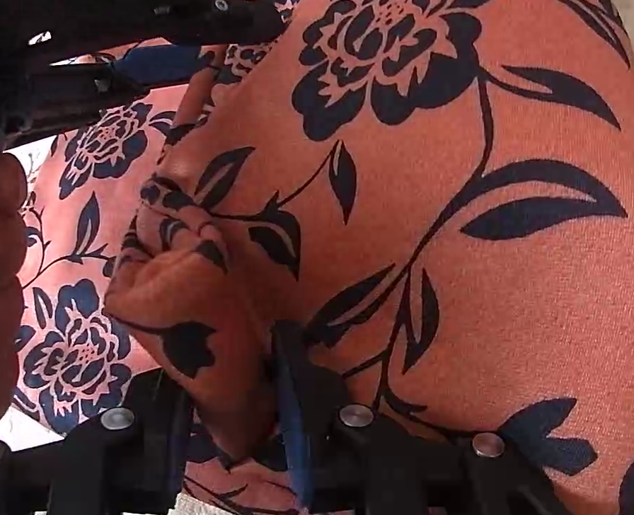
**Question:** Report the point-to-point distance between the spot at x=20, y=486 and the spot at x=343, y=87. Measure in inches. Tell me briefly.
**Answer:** approx 4.9 inches

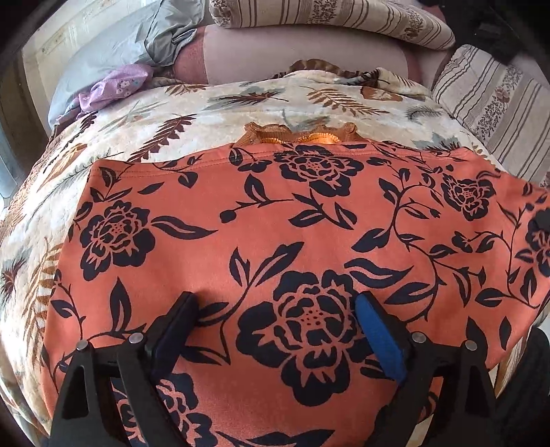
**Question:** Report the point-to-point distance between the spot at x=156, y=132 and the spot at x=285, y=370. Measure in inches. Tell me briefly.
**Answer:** approx 13.6 inches

